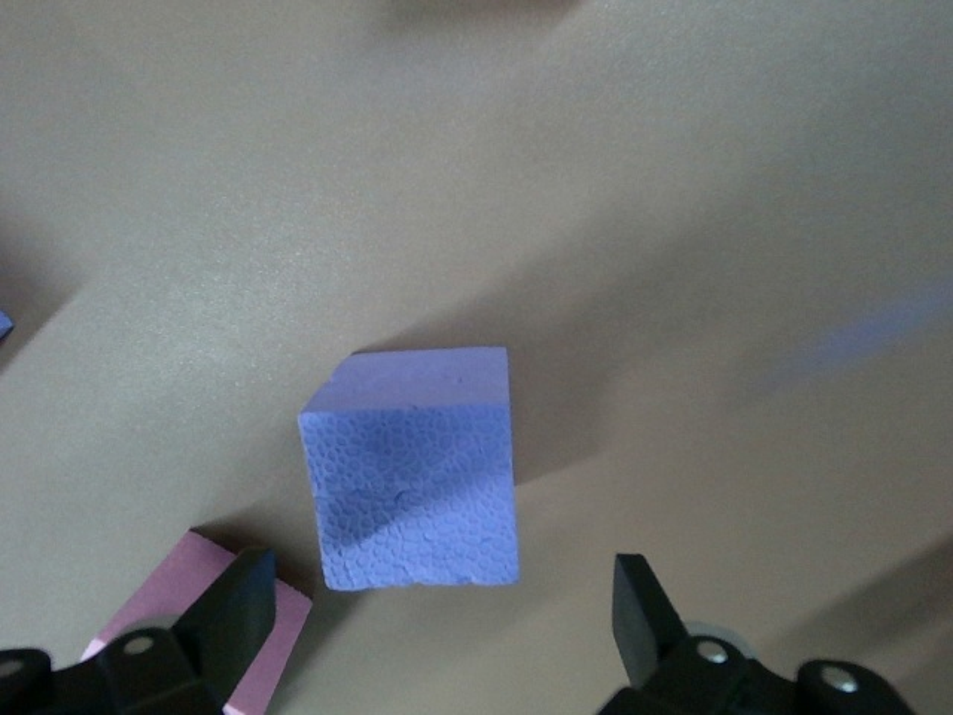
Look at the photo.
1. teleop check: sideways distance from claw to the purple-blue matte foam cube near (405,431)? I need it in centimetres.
Left by 1.0 centimetres.
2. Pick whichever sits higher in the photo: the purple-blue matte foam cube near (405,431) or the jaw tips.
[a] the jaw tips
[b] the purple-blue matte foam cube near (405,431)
b
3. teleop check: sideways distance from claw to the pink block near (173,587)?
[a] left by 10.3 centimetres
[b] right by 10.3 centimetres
a
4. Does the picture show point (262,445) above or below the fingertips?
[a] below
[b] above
b
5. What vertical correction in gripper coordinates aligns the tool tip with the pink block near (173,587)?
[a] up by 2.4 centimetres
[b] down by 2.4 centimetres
b
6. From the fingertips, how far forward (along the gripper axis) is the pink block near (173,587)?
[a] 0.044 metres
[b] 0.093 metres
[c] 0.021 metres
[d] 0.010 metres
a
